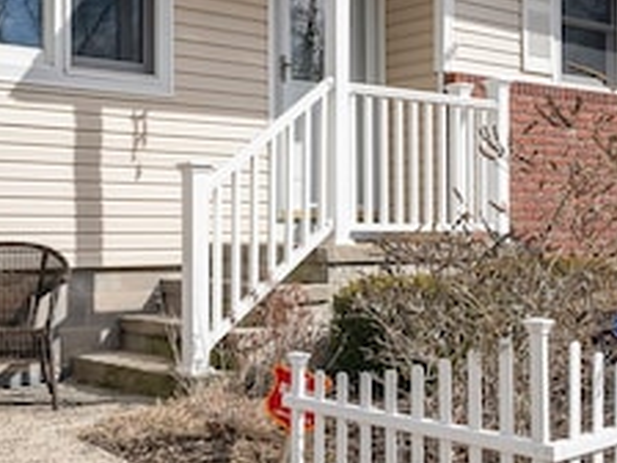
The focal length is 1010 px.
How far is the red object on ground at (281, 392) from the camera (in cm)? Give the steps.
Opposite edges: (308, 371), (285, 434)
Real span ~ 27.6 cm
Apparent span = sqrt((308 - 285)**2 + (434 - 371)**2) = 67 px
Distance from the camera = focal length * real span / apparent span = 1010 * 27.6 / 67 = 416.1 cm
